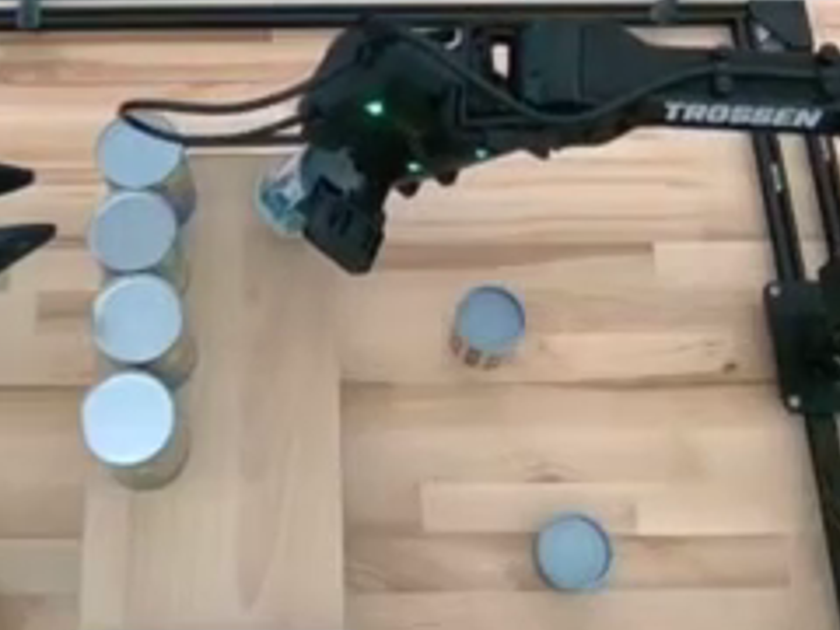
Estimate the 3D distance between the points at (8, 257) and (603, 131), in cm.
38.4
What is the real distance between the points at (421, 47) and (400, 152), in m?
0.113
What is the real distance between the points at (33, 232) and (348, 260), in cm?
21.0
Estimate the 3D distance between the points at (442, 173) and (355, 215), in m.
0.066
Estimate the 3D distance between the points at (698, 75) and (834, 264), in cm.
34.9
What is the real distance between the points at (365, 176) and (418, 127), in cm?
10.2
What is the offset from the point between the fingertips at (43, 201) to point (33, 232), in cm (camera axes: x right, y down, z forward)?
0.2, 2.0, -3.4
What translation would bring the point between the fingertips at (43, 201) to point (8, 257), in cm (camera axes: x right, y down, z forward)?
-1.3, 3.6, -3.6
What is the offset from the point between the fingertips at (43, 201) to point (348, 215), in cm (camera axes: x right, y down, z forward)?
20.7, 1.0, 0.4
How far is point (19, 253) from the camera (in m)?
0.726
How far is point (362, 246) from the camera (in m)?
0.763
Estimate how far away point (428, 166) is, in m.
0.752
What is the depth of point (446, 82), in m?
0.681
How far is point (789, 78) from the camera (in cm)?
65.3
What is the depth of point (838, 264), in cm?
91.4
